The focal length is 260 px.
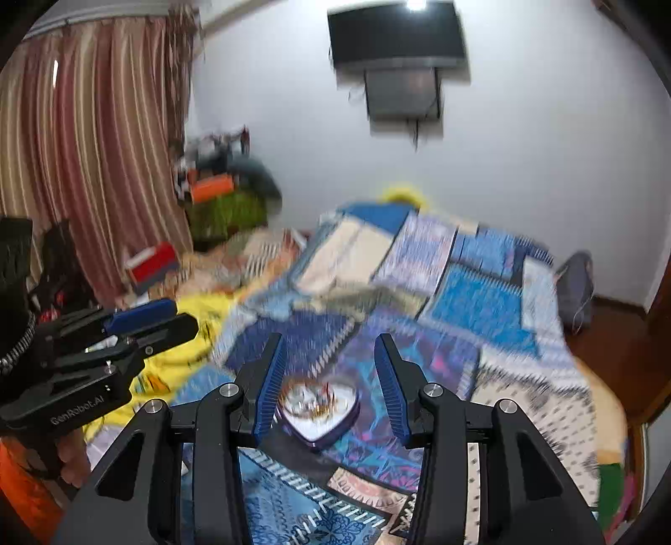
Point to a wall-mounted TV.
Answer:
(396, 37)

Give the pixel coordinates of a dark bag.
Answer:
[577, 289]

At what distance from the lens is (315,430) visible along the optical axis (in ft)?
0.825

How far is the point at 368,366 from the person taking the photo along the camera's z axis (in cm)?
34.8

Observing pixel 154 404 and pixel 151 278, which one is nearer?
pixel 154 404

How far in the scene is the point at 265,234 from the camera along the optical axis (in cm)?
121.5

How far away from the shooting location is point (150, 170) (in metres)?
1.444

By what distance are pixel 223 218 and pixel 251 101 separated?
0.898m

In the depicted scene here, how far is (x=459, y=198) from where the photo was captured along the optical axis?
4.187ft

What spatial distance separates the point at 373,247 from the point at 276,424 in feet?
1.812

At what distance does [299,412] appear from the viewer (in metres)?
0.278

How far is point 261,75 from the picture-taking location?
136.0 centimetres

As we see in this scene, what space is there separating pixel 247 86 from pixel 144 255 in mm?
1375

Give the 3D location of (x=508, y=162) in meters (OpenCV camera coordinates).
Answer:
(0.964, -0.615, 1.028)

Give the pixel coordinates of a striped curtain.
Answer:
(92, 146)

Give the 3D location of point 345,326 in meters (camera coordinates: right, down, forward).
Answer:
(0.030, 0.080, 0.418)

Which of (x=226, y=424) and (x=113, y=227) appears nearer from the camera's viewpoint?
(x=226, y=424)

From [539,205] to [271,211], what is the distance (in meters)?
1.846

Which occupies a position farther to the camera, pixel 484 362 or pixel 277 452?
pixel 484 362

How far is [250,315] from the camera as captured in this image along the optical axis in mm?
514
